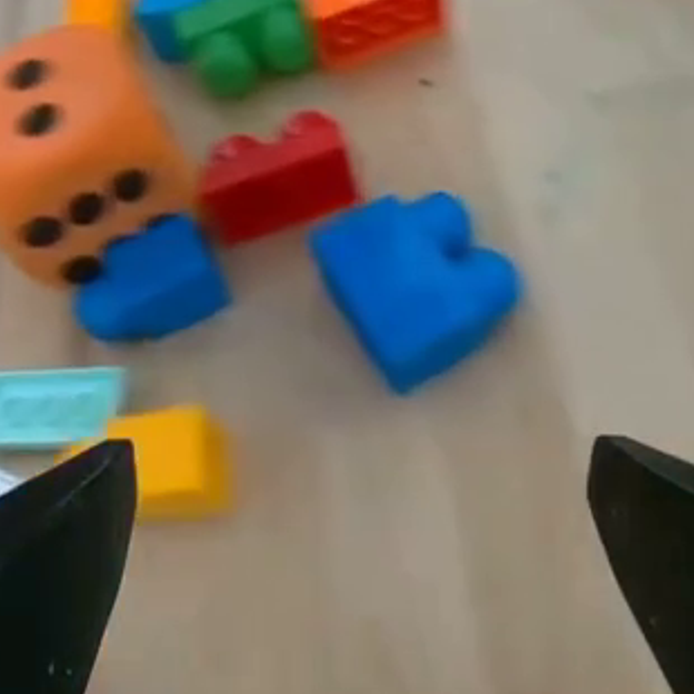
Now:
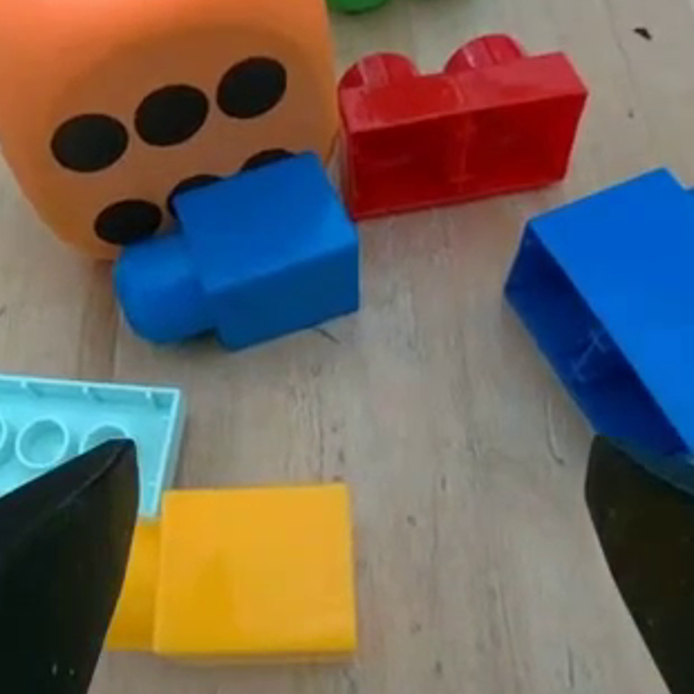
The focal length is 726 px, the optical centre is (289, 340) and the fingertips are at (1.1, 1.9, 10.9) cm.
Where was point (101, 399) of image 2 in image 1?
[80, 377]
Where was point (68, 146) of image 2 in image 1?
[31, 235]
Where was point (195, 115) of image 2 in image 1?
[99, 206]
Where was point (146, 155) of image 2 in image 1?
[77, 232]
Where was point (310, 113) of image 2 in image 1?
[172, 190]
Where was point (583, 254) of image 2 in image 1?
[341, 256]
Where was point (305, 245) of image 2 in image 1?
[179, 272]
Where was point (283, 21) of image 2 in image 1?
[136, 147]
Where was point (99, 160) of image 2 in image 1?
[51, 239]
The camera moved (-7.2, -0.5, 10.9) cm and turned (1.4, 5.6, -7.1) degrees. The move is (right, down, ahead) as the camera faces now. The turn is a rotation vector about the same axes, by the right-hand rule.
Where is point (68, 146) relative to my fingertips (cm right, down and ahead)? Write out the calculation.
Match in image 1: (31, 235)
Lens distortion: small
Corrected for the turn = (31, 235) rotated by (-1.4, -5.6, 7.1) degrees = (-36, 213)
Parallax in x = -36 - 68 = -104 px
Pixels from centre = -36 - 289 = -325 px
Depth = (focal length · move right - pixels from centre · move ahead) / parallax = (726 · (-7.2) - (-325) · 10.9) / (-104) = (-5227.2 - (-3542.5)) / (-104) = -1684.7 / (-104) = 16.2 cm
Right of the camera = (x - centre x) · depth / focal length = (68 - 289) · 16.2 / 726 = -4.9 cm
Down from the camera = (y - centre y) · depth / focal length = (146 - 340) · 16.2 / 726 = -4.3 cm
Offset = (right, down, depth) - fingertips = (-4.9, -4.3, 16.2) - (1.1, 1.9, 10.9) = (-6.0, -6.2, 5.3) cm
Between the fingers? no
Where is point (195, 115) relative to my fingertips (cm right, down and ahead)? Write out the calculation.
Match in image 1: (99, 206)
Lens distortion: small
Corrected for the turn = (99, 206) rotated by (-1.4, -5.6, 7.1) degrees = (40, 193)
Parallax in x = 40 - 195 = -155 px
Pixels from centre = 40 - 289 = -249 px
Depth = (focal length · move right - pixels from centre · move ahead) / parallax = (726 · (-7.2) - (-249) · 10.9) / (-155) = (-5227.2 - (-2714.1)) / (-155) = -2513.1 / (-155) = 16.2 cm
Right of the camera = (x - centre x) · depth / focal length = (195 - 289) · 16.2 / 726 = -2.1 cm
Down from the camera = (y - centre y) · depth / focal length = (115 - 340) · 16.2 / 726 = -5.0 cm
Offset = (right, down, depth) - fingertips = (-2.1, -5.0, 16.2) - (1.1, 1.9, 10.9) = (-3.2, -6.9, 5.3) cm
Between the fingers? no
